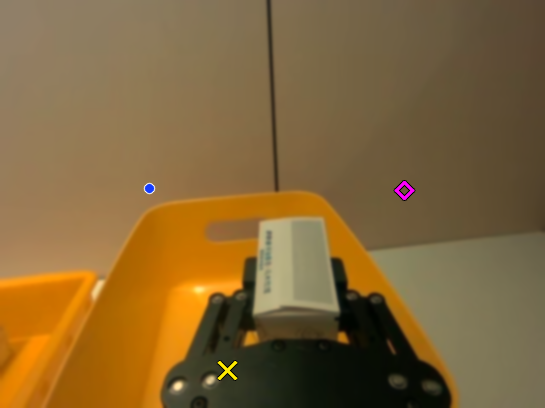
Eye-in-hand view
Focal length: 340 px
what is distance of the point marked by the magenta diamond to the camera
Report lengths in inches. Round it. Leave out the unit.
18
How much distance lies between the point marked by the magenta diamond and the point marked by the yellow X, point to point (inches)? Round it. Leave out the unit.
16
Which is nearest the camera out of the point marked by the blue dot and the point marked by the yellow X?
point marked by the yellow X
